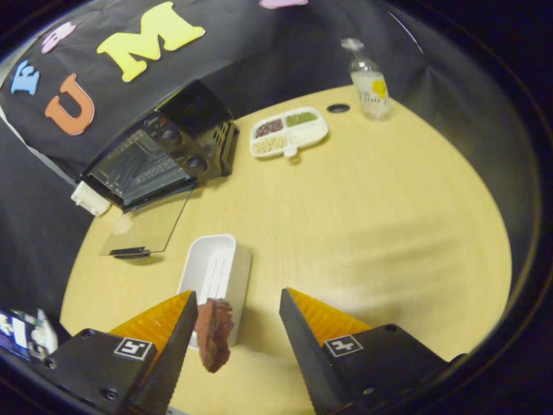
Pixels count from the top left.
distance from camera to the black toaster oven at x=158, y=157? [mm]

518 millimetres from the camera.

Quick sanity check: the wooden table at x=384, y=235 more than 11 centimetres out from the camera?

yes

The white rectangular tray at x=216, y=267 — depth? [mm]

Approximately 248 millimetres.

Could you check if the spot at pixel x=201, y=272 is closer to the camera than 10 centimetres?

no

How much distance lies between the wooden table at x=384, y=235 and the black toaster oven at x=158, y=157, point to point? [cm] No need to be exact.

About 61 centimetres, straight-line.

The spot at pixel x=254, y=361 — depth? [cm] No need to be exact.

It's about 15 centimetres away.

